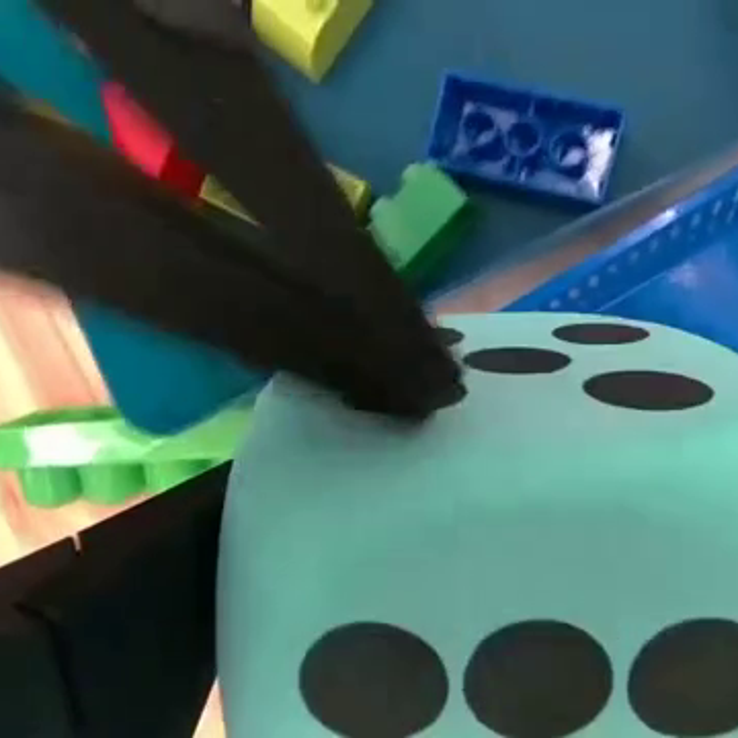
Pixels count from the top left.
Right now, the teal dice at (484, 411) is 3 cm from the gripper tips.
